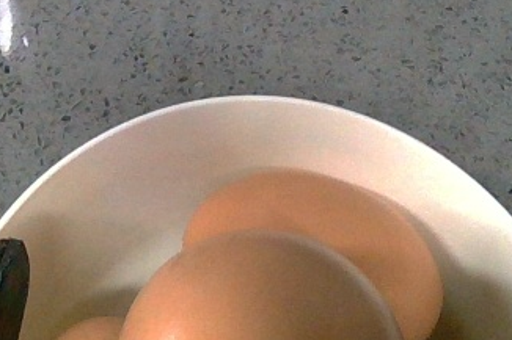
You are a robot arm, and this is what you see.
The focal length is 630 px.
> quick check: the white bowl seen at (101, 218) left or right of the tool tip
left
> Is 9 centimeters more than the distance from the fingertips to the egg seen at (355, 221)?
Yes.
> how far forward must the claw go to be level with the white bowl
(in cm)
3.4
